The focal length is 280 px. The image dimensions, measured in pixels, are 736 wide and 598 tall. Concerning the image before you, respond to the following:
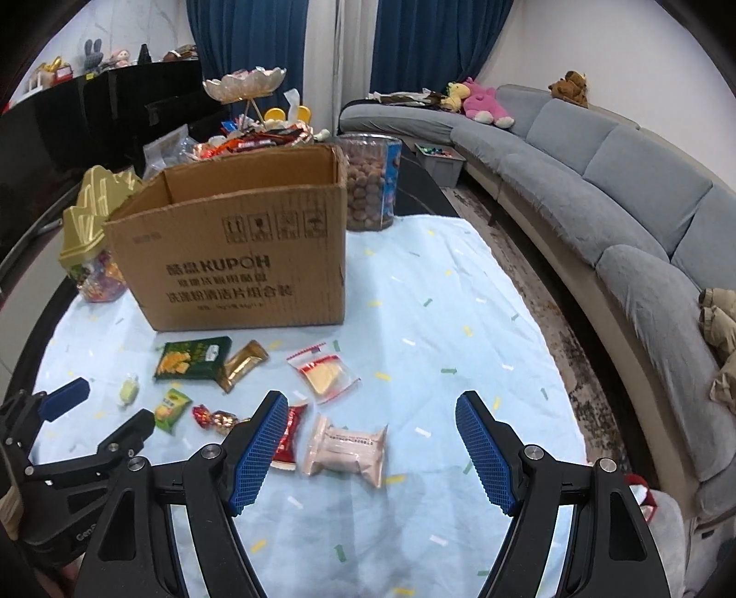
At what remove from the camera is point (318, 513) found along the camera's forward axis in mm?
170

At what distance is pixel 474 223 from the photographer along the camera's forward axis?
1307mm

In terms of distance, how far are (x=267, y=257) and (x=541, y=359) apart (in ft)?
0.965

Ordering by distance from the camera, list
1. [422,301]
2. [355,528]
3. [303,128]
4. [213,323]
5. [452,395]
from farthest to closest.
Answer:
1. [303,128]
2. [422,301]
3. [213,323]
4. [452,395]
5. [355,528]

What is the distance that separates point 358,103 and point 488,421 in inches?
90.69

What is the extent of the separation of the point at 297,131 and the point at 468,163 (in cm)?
131.6

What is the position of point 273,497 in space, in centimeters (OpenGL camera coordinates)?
(-7.5, -13.7, -17.4)

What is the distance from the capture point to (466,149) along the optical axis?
1.353 meters

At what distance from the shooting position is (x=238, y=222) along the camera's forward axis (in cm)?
18.8

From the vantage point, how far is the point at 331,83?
5.867 feet

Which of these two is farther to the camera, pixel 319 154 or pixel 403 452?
pixel 319 154

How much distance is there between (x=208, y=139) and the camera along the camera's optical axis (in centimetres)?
158.9

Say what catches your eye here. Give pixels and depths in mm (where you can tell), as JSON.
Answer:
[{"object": "grey sofa", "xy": [598, 193]}, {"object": "pink packet", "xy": [345, 449], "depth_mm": 184}]

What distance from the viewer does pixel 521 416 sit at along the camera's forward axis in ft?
0.750

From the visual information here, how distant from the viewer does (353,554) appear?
149mm

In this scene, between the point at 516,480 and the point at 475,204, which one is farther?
the point at 475,204

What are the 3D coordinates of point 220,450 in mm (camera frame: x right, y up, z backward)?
(-48, -42, -72)

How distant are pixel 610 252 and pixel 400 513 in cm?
83.5
